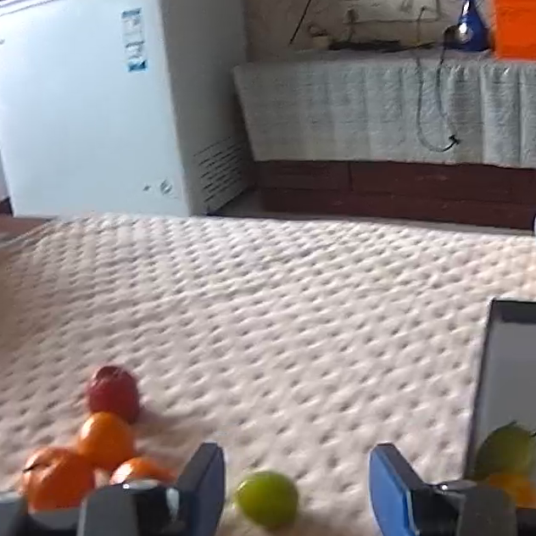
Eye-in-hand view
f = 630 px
Q1. On a mirror-reversed display of this view, which side of the green fruit seen at [509, 449] would the lime show up on, left or right?
A1. Right.

Q2. Which way, right or left in the image, would the oranges be shoved if the lime were pushed straight into it?
A2. Left.

Q3. Would nudging the camera rightward bring the oranges closer to the middle of the view?
A3. No.

Q4. A crop window starts centred on the image; to bring it closer to the green fruit seen at [509, 449], should it slide left or right?
A4. Right.

